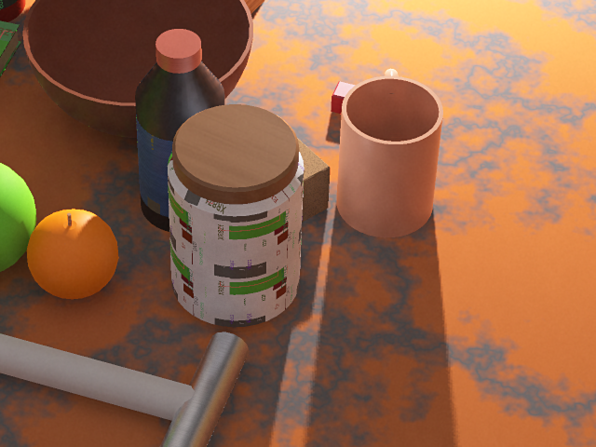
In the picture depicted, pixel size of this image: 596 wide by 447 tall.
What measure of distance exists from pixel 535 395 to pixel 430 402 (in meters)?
0.07

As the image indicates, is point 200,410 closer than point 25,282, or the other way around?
point 200,410

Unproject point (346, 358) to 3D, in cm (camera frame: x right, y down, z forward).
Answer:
(3.2, 9.0, 121.2)

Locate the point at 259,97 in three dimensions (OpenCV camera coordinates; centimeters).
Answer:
(-2.9, -9.6, 138.9)

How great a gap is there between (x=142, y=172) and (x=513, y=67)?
32.8 cm

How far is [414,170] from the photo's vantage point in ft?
4.09

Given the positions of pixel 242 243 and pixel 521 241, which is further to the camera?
pixel 521 241

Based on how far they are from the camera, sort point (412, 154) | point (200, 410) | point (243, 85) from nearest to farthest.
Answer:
point (200, 410) < point (412, 154) < point (243, 85)

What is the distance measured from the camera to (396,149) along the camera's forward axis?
1.23m

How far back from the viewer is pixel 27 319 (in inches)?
48.36

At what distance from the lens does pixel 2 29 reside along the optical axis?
4.624 feet

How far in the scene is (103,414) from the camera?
1.17 metres

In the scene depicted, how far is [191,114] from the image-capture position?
1212 millimetres

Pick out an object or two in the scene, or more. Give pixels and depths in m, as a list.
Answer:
- jar (235,215): 1.144 m

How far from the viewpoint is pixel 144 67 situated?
1404 millimetres

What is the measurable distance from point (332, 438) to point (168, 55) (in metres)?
0.27

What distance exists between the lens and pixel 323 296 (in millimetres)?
1250

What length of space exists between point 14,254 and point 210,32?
268 mm
